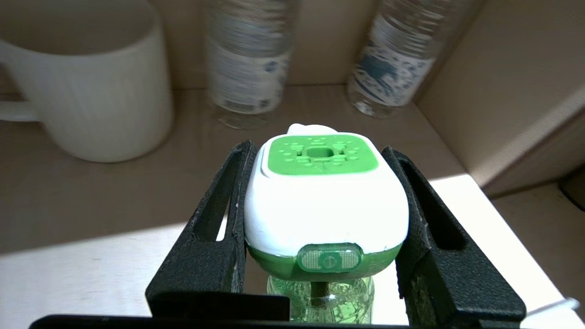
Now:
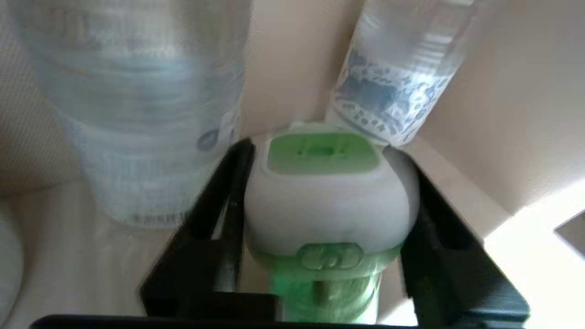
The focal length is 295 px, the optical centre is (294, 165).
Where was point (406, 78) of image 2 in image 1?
[395, 57]
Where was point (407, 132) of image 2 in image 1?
[398, 96]
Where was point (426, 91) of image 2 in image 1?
[409, 68]
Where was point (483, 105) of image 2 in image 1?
[459, 87]
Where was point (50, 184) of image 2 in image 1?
[180, 90]
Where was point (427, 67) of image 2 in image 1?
[410, 52]
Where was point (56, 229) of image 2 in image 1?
[183, 111]
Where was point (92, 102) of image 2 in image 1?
[229, 37]
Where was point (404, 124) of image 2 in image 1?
[394, 90]
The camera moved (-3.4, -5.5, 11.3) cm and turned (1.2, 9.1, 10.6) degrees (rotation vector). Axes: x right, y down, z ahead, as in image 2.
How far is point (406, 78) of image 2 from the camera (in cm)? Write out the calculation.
In image 1: (395, 57)
Lens distortion: small
Corrected for the turn = (395, 57) rotated by (-1.2, -9.1, -10.6) degrees = (325, 56)
Parallax in x = 325 - 406 = -81 px
Pixels from centre = 325 - 294 = 31 px
Depth = (focal length · move right - pixels from centre · move ahead) / parallax = (295 · (-3.4) - 31 · 11.3) / (-81) = (-1003 - 350.3) / (-81) = -1353.3 / (-81) = 16.7 cm
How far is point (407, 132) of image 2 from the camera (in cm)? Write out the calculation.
In image 1: (398, 96)
Lens distortion: small
Corrected for the turn = (398, 96) rotated by (-1.2, -9.1, -10.6) degrees = (335, 92)
Parallax in x = 335 - 407 = -72 px
Pixels from centre = 335 - 294 = 41 px
Depth = (focal length · move right - pixels from centre · move ahead) / parallax = (295 · (-3.4) - 41 · 11.3) / (-72) = (-1003 - 463.3) / (-72) = -1466.3 / (-72) = 20.4 cm
